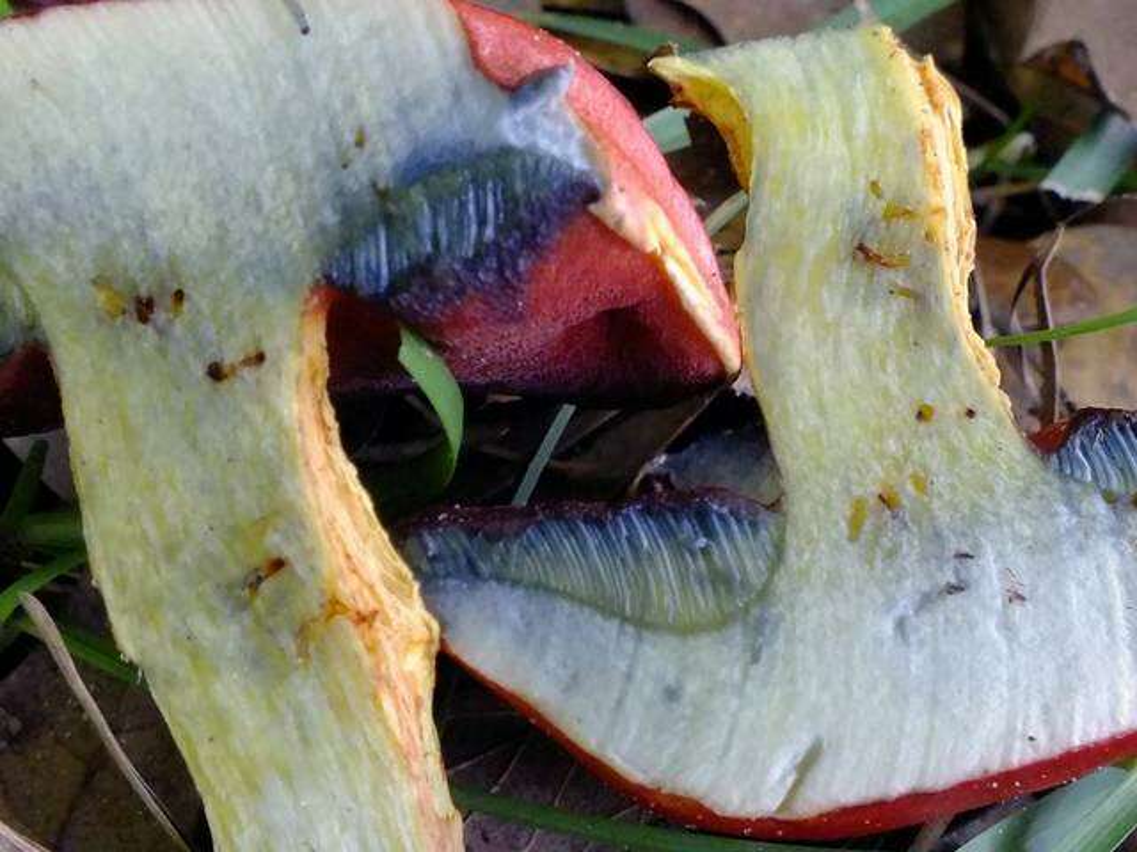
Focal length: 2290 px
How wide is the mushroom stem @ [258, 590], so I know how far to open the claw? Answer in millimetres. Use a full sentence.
The estimated width of the mushroom stem @ [258, 590] is 20 millimeters.
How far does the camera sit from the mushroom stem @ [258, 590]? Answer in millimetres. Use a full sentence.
The mushroom stem @ [258, 590] appears at a camera distance of 159 millimeters.
